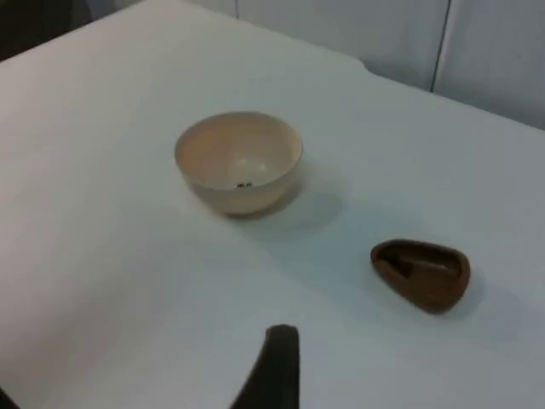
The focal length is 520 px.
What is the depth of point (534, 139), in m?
0.697
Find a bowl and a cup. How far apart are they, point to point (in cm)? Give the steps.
Bowl: at (223, 153), depth ≈ 64.5 cm
Cup: at (421, 273), depth ≈ 52.1 cm
Gap across the image ≈ 25.0 cm
Depth gap = 64.5 - 52.1 = 12.4 cm
Distance = √(gap across the image² + depth gap²) = √(25.0² + 12.4²) = 27.9 cm
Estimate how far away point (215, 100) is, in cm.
78.3
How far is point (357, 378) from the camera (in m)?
0.448
